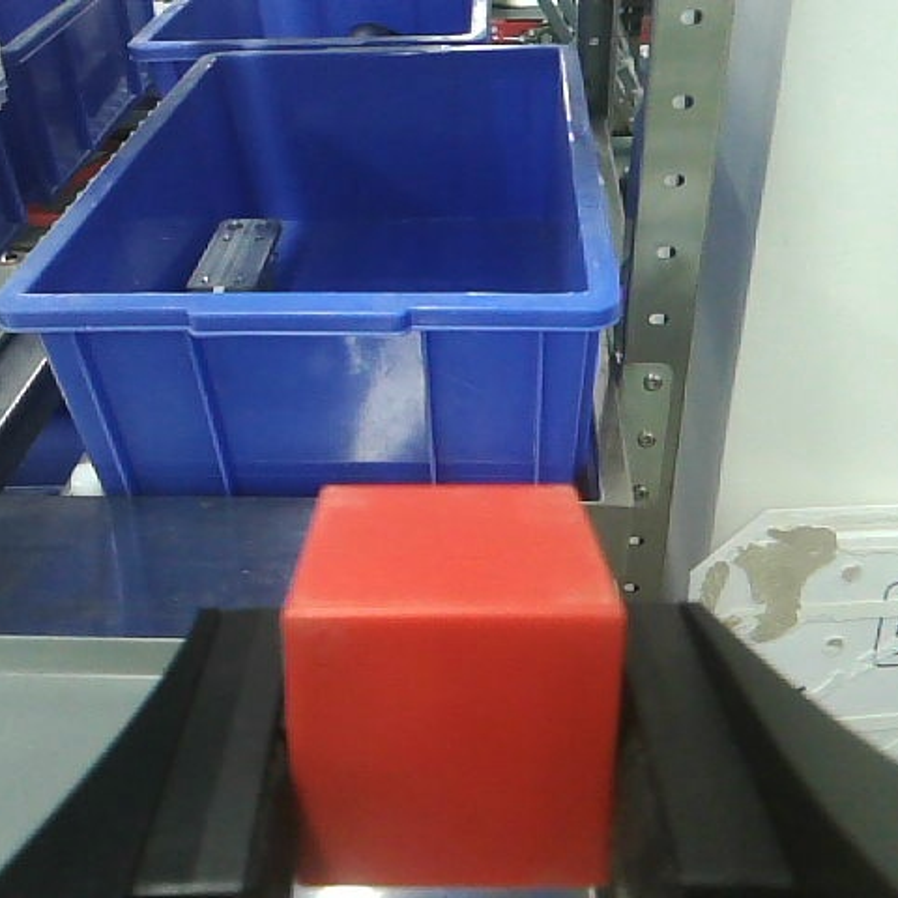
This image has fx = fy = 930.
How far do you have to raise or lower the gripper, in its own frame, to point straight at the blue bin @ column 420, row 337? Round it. 0.07 m down
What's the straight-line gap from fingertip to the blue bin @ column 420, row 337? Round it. 0.38 m
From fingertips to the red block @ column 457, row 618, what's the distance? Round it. 0.03 m
